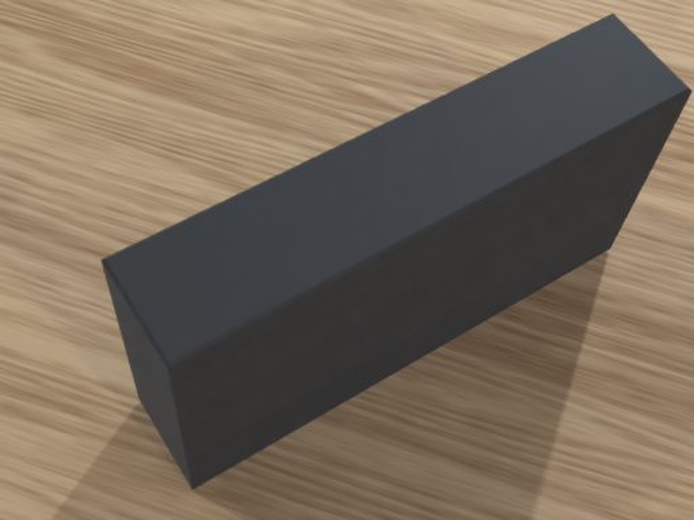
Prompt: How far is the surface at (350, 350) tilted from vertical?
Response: About 0 deg

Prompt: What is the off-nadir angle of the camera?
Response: About 31 deg

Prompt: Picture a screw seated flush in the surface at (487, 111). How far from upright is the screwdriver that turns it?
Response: About 0 deg

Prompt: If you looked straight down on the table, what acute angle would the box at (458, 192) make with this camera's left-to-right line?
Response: About 33 deg

